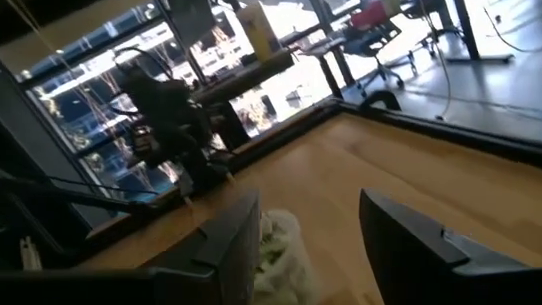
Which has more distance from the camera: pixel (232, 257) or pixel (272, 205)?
Pixel (272, 205).
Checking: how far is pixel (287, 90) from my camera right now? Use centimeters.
308 cm.
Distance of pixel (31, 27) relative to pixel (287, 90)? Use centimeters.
222 cm.
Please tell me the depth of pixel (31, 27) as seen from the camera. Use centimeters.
271 cm.
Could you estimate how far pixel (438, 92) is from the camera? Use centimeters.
266 cm.
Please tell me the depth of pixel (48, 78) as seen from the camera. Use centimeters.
286 cm.
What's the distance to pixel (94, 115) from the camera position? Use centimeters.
303 cm.
